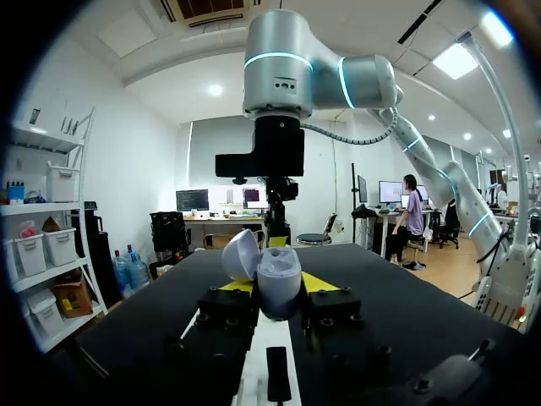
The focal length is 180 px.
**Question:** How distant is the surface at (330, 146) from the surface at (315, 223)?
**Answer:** ~137 centimetres

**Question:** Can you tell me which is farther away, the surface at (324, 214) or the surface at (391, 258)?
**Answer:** the surface at (324, 214)

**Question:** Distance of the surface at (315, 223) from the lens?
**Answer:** ~291 centimetres

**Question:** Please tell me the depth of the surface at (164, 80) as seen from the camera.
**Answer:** ~143 centimetres

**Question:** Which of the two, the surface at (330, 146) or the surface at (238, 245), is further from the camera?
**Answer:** the surface at (330, 146)

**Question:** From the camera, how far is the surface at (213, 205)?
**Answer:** ~284 centimetres

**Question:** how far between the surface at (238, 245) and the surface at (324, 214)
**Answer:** ~293 centimetres

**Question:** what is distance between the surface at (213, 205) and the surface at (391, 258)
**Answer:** ~283 centimetres

